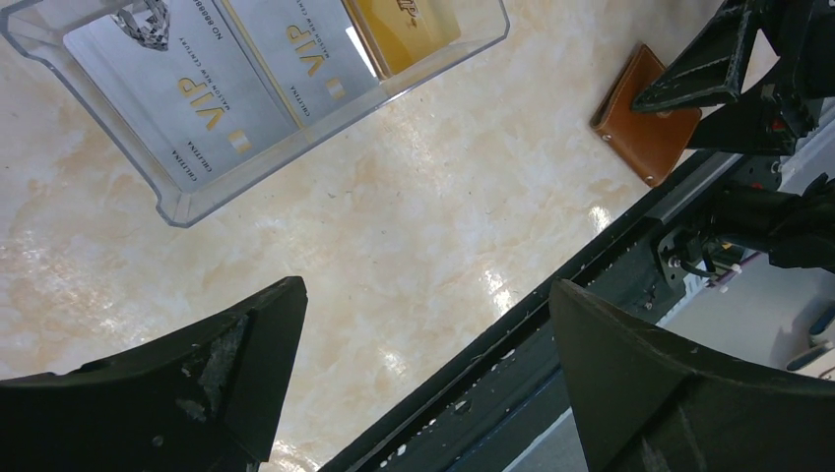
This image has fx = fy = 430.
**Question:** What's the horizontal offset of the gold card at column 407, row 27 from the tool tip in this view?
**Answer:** It comes to 1.1cm left.

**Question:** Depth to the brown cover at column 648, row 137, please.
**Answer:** The depth is 37.0cm.

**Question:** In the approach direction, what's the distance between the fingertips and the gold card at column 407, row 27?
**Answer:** Around 17.3cm to go.

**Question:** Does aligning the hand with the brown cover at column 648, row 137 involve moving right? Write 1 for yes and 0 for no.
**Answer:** 1

